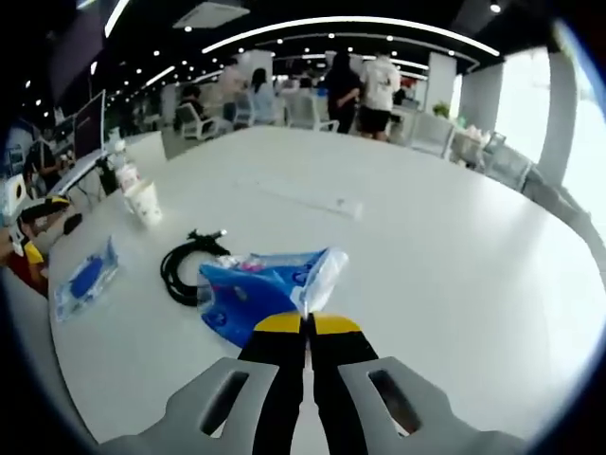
I'd like to know which is nearer the camera: point (169, 302) or point (466, 170). -> point (169, 302)
Pick the farther one: point (156, 297) or point (402, 154). -> point (402, 154)
does point (437, 211) exceed 9 inches in distance from the camera
Reply YES or NO. -> YES
How far would I have to move to get from point (169, 302) to point (466, 170) in a straight line? -> 38.6 inches
Of point (173, 82) and point (312, 143), is the latter farther from the camera? Reply YES or NO. -> NO
How far from point (312, 143) is point (437, 211)? -> 19.7 inches
